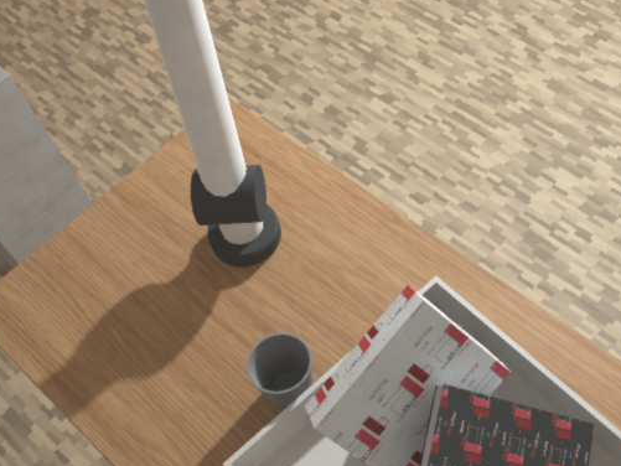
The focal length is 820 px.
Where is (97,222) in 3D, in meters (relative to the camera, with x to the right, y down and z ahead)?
(-0.366, -0.018, 1.451)

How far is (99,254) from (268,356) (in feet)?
1.289

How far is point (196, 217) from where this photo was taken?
1261 millimetres

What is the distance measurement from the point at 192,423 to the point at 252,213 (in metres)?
0.319

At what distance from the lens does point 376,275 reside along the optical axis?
130.7 centimetres

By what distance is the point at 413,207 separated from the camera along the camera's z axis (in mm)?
2509

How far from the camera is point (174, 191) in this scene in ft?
4.802

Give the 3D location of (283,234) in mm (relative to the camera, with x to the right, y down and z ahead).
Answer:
(-45, 3, 1378)

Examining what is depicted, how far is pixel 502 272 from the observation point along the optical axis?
233.8cm

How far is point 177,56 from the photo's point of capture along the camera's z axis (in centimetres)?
107.0

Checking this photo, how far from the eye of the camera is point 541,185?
248.2 centimetres

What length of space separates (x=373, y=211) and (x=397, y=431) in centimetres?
44.6

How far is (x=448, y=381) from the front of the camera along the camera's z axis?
103.3cm

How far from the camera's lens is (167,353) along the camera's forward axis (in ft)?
4.226

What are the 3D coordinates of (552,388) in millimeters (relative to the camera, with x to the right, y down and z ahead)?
(330, 213, 1106)
